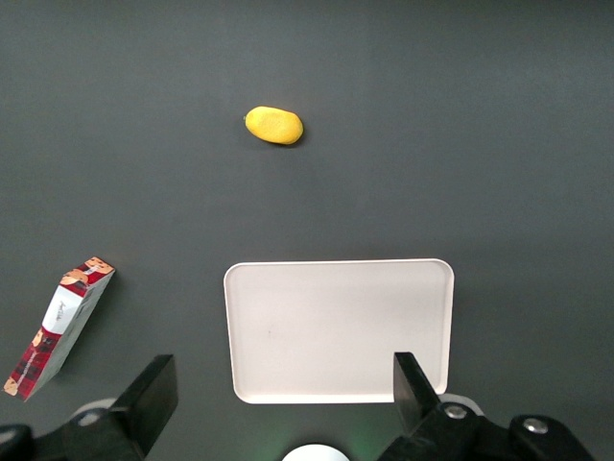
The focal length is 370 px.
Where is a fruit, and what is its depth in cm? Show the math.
Position in the image: (275, 126)
Opposite edges: (243, 119), (303, 131)
Apparent size = √((303 − 243)² + (131 − 119)²) = 61 px
True size ≈ 8.9 cm
Depth = focal length × true size ÷ apparent size = 370 × 8.9 ÷ 61 = 54.0 cm
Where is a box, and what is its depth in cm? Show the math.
Position in the image: (60, 329)
Opposite edges: (21, 399), (97, 258)
Apparent size = √((97 − 21)² + (399 − 258)²) = 160 px
True size ≈ 24.4 cm
Depth = focal length × true size ÷ apparent size = 370 × 24.4 ÷ 160 = 56.4 cm
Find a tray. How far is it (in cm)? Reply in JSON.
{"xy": [336, 327], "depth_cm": 63.5}
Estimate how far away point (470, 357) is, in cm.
64.4
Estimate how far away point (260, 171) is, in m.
0.580
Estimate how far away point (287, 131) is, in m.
0.539
